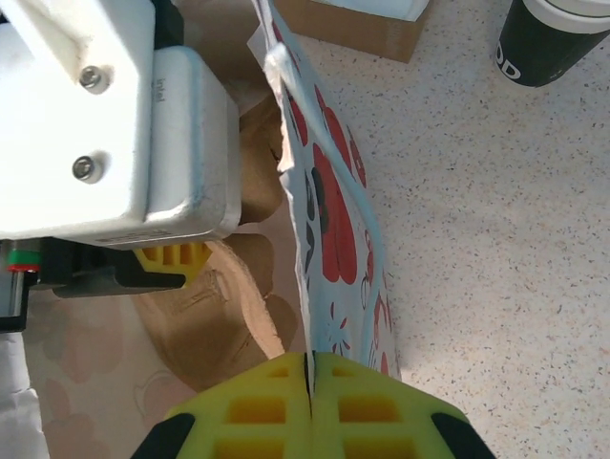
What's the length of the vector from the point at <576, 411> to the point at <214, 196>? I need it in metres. About 0.360 m, straight-line.
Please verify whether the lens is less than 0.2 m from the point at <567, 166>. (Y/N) N.
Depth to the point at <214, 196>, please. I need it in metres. Depth: 0.083 m.
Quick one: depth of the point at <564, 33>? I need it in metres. The point at <564, 33> sits about 0.266 m away.
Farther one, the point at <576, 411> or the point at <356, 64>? I think the point at <356, 64>.
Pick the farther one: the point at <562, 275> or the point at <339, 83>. Farther: the point at <339, 83>
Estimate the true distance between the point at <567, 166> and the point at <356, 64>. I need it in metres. roughly 0.222 m
